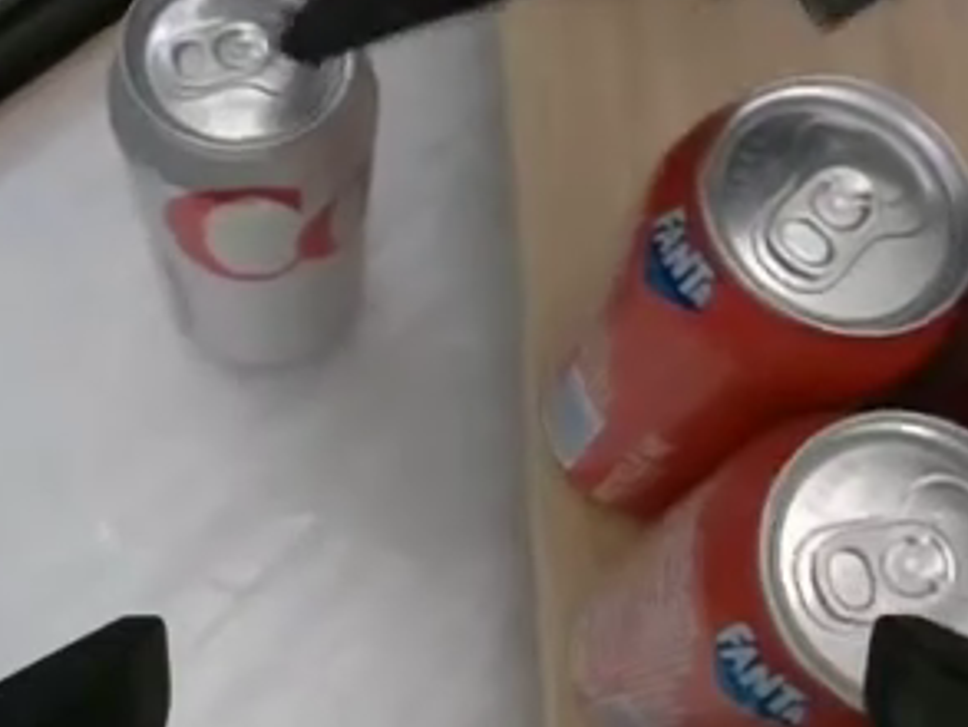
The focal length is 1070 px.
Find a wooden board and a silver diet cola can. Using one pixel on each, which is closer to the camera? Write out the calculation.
Wooden board: at (632, 51), depth ≈ 34.8 cm
Silver diet cola can: at (242, 120), depth ≈ 24.0 cm
Compare the depths: 24.0 < 34.8
Closer: silver diet cola can
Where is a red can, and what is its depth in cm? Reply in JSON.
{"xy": [801, 266], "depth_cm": 19.3}
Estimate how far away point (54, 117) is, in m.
0.371
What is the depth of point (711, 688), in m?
0.192
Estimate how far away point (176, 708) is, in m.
0.318
